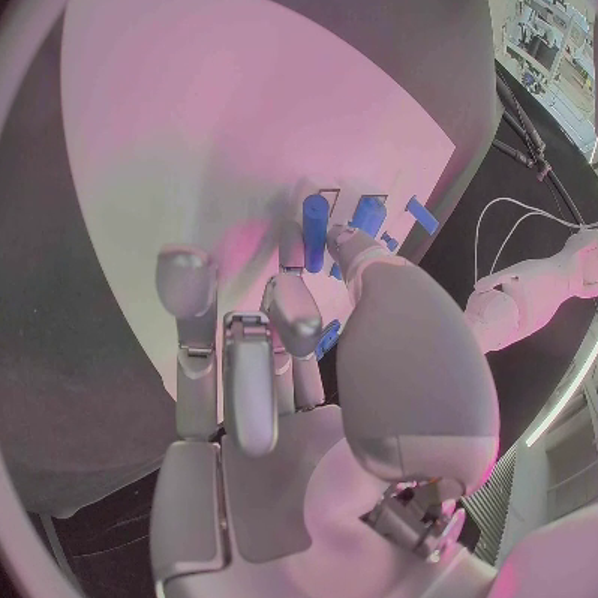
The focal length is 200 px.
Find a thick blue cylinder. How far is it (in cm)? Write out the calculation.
Pixel: (370, 212)
Edges: (357, 208), (382, 221)
Span in pixels = sqrt((382 - 357)**2 + (221 - 208)**2) = 28 px
Physical span ~ 2.0 cm
Distance = focal length * physical span / span in pixels = 200 * 2.0 / 28 = 14.3 cm
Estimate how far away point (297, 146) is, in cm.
9.4
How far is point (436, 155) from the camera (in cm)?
21.9
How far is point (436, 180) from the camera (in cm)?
27.7
